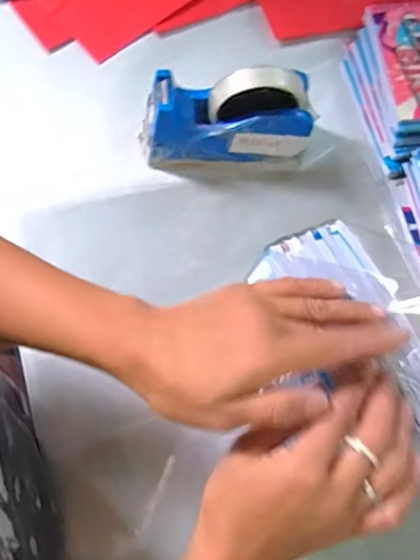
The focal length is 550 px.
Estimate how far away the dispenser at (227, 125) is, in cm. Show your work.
Opposite edges: (143, 120), (315, 118)
Physical span ≈ 16.7 cm
Apparent span = √((315 - 143)² + (120 - 118)²) = 172 px
Depth = focal length × physical span / apparent span = 550 × 16.7 / 172 = 53.4 cm
